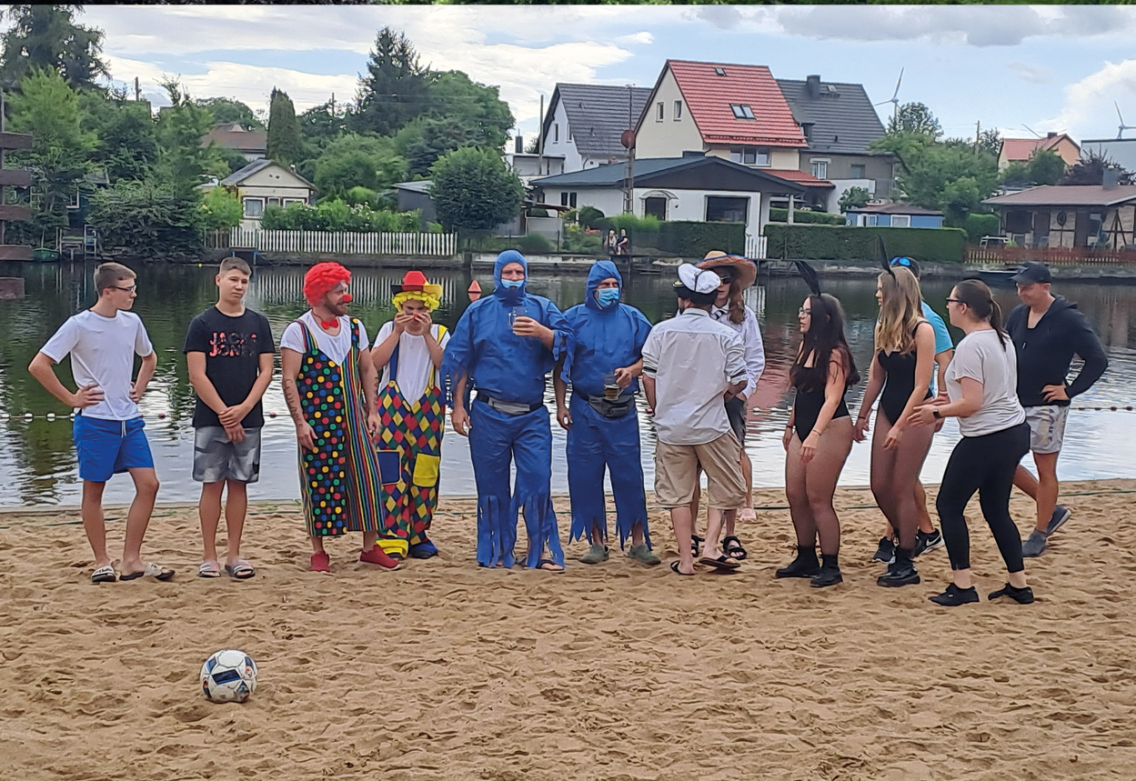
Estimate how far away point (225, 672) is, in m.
5.145
